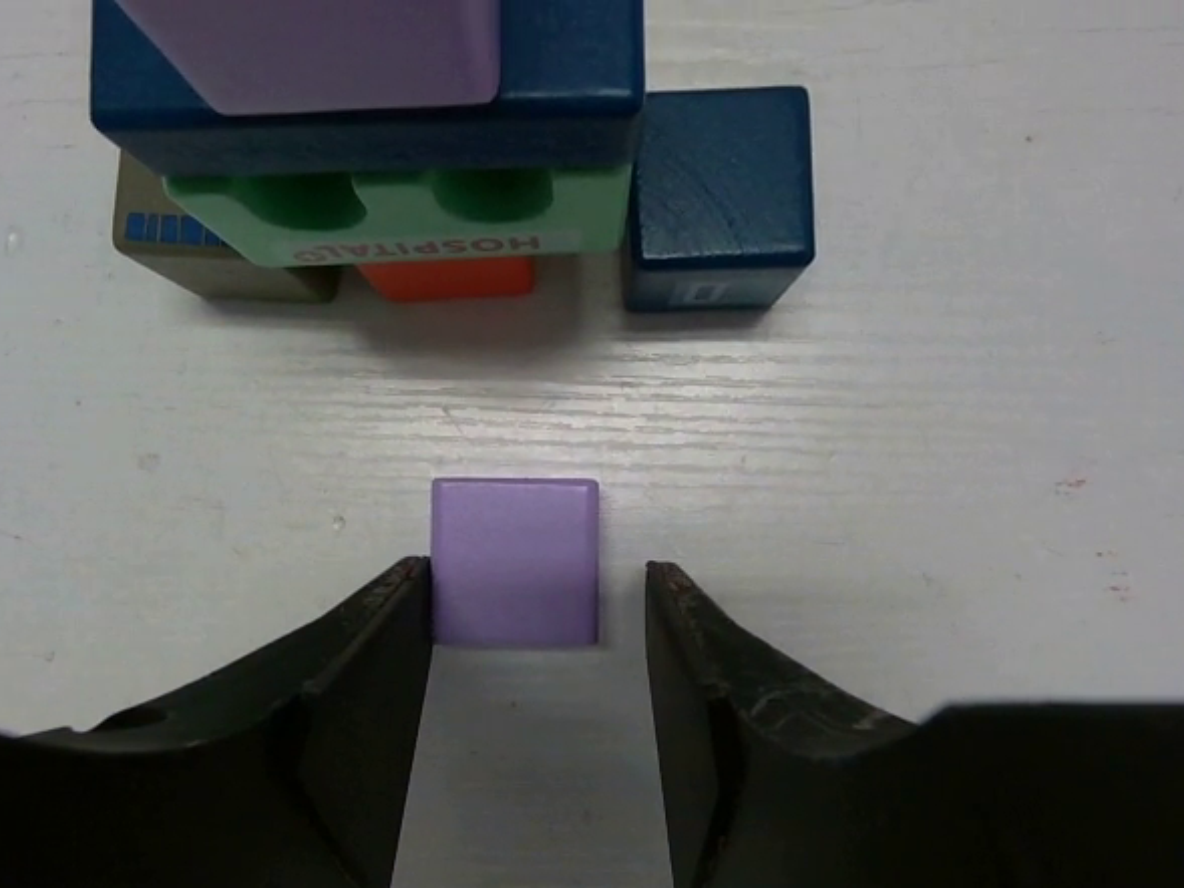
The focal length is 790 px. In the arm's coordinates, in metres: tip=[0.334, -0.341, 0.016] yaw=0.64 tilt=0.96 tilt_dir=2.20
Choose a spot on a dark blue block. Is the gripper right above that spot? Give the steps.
Dark blue block: pixel (571, 91)
Going straight down, the gripper lands at: (535, 578)
Offset right in the picture ≈ 0.006 m
Offset up in the picture ≈ 0.053 m
Picture right, in the arm's axes = (cos(yaw), sin(yaw)) = (cos(0.64), sin(0.64)) = (0.802, 0.597)
Picture up, in the arm's axes = (-sin(yaw), cos(yaw)) = (-0.597, 0.802)
Move = offset right × picture right + offset up × picture up = 0.006 × (0.802, 0.597) + 0.053 × (-0.597, 0.802) = (-0.027, 0.046) m
Target = tip + move = (0.334, -0.341) + (-0.027, 0.046) = (0.307, -0.295) m
Distance to move = √((-0.027)² + 0.046²) = 0.053 m
Lined up (within 0.02 m)? 0.053 ≥ 0.02, so no
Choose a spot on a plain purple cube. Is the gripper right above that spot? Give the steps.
Plain purple cube: pixel (513, 541)
Going straight down, the gripper lands at: (535, 578)
Offset right in the picture ≈ -0.004 m
Offset up in the picture ≈ 0.007 m
Picture right, in the arm's axes = (cos(yaw), sin(yaw)) = (cos(0.64), sin(0.64)) = (0.802, 0.597)
Picture up, in the arm's axes = (-sin(yaw), cos(yaw)) = (-0.597, 0.802)
Move = offset right × picture right + offset up × picture up = -0.004 × (0.802, 0.597) + 0.007 × (-0.597, 0.802) = (-0.007, 0.003) m
Target = tip + move = (0.334, -0.341) + (-0.007, 0.003) = (0.327, -0.338) m
Distance to move = √((-0.007)² + 0.003²) = 0.008 m
Lined up (within 0.02 m)? 0.008 < 0.02, so yes
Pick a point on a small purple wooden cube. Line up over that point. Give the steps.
Small purple wooden cube: pixel (272, 55)
Going straight down, the gripper lands at: (535, 578)
Offset right in the picture ≈ -0.022 m
Offset up in the picture ≈ 0.050 m
Picture right, in the arm's axes = (cos(yaw), sin(yaw)) = (cos(0.64), sin(0.64)) = (0.802, 0.597)
Picture up, in the arm's axes = (-sin(yaw), cos(yaw)) = (-0.597, 0.802)
Move = offset right × picture right + offset up × picture up = -0.022 × (0.802, 0.597) + 0.050 × (-0.597, 0.802) = (-0.047, 0.027) m
Target = tip + move = (0.334, -0.341) + (-0.047, 0.027) = (0.287, -0.314) m
Distance to move = √((-0.047)² + 0.027²) = 0.054 m
Already lined up (within 0.02 m)? 0.054 ≥ 0.02, so no
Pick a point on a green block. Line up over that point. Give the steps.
Green block: pixel (304, 219)
Going straight down, the gripper lands at: (535, 578)
Offset right in the picture ≈ -0.031 m
Offset up in the picture ≈ 0.050 m
Picture right, in the arm's axes = (cos(yaw), sin(yaw)) = (cos(0.64), sin(0.64)) = (0.802, 0.597)
Picture up, in the arm's axes = (-sin(yaw), cos(yaw)) = (-0.597, 0.802)
Move = offset right × picture right + offset up × picture up = -0.031 × (0.802, 0.597) + 0.050 × (-0.597, 0.802) = (-0.055, 0.022) m
Target = tip + move = (0.334, -0.341) + (-0.055, 0.022) = (0.279, -0.319) m
Distance to move = √((-0.055)² + 0.022²) = 0.059 m
Already lined up (within 0.02 m)? 0.059 ≥ 0.02, so no
